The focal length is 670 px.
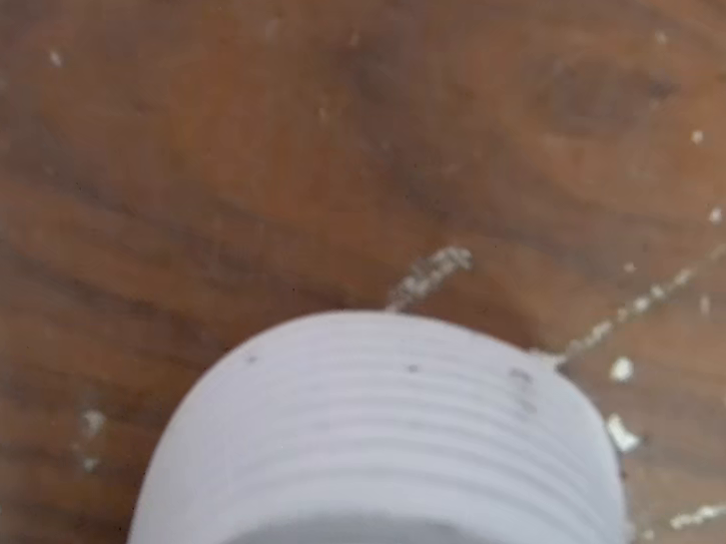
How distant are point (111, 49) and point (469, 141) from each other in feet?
0.14

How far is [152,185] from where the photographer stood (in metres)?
0.08

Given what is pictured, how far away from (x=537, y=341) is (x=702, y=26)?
0.04 meters

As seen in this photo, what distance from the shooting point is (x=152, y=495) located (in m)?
0.07

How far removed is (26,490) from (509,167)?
0.07 m

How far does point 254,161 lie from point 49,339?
0.108 feet

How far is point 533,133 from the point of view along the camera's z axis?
8.3 cm

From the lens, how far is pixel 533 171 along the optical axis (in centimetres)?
8.4

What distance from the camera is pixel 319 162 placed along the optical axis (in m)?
0.08

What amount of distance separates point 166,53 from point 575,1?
4.7cm

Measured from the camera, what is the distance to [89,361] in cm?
8.2

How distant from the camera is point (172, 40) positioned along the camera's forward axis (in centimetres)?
7.4

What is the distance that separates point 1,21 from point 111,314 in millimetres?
34

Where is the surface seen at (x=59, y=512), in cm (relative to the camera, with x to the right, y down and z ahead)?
(-4.1, 3.0, 8.7)

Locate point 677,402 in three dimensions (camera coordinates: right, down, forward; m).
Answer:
(0.042, 0.017, 0.096)

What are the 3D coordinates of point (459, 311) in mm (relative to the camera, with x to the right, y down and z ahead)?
(12, 5, 88)

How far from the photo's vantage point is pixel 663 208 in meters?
0.09

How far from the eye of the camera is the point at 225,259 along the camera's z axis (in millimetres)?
81
